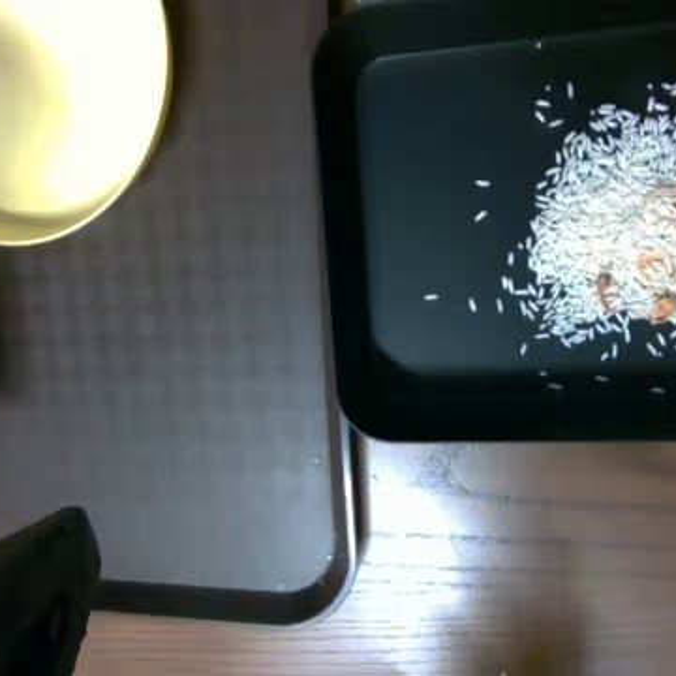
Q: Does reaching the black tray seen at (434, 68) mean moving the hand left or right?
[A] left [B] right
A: B
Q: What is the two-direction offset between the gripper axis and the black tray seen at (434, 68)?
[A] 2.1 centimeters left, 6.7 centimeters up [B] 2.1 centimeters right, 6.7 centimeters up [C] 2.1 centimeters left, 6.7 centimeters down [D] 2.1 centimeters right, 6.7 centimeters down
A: B
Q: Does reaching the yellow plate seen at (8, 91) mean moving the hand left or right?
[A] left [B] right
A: A
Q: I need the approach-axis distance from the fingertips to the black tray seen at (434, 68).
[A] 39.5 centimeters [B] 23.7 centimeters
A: B
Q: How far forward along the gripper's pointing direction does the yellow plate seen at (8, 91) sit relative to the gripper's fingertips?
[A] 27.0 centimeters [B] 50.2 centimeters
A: A
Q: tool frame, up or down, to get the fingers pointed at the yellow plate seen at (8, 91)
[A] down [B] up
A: B
